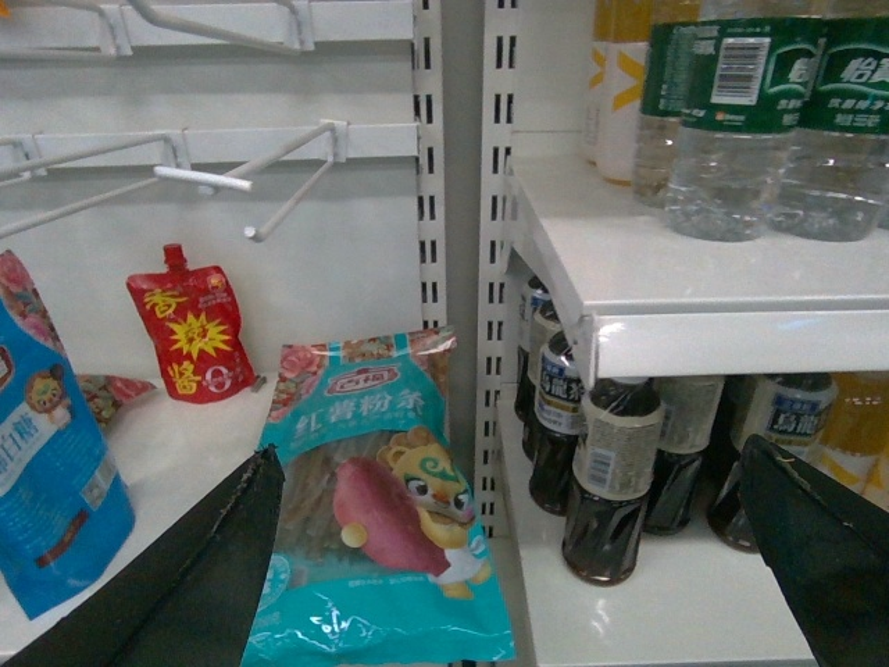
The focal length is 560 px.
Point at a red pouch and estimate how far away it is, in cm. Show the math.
Position in the image: (188, 334)
Edge pixels: (163, 245), (223, 399)
Size in the image = √((223 − 163)² + (399 − 245)²) = 165 px
True size ≈ 17.7 cm
Distance from the camera = focal length × true size ÷ size in the image = 560 × 17.7 ÷ 165 = 60.1 cm
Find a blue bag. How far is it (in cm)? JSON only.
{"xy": [49, 473], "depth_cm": 38.7}
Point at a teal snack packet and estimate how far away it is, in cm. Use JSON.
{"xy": [374, 528], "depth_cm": 39.6}
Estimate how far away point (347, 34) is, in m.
0.474
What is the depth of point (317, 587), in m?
0.363
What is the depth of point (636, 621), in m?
0.439
